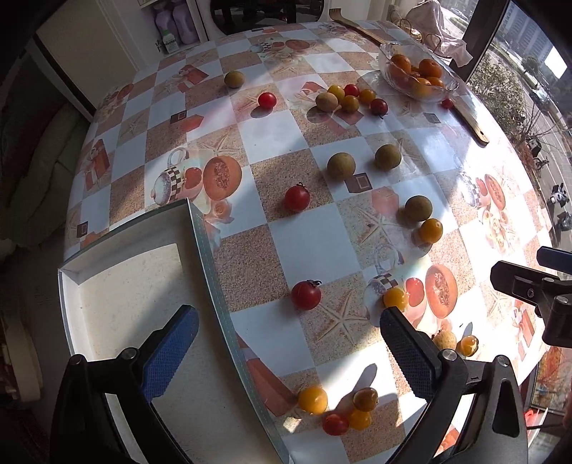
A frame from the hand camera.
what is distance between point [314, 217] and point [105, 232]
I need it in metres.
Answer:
0.249 m.
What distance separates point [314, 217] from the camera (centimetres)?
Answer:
19.4 cm.
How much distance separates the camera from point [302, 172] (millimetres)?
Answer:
206 mm.
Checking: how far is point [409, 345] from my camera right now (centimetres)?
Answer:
7.3 cm.
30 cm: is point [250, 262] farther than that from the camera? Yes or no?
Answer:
No.
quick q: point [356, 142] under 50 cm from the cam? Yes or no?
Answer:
Yes.
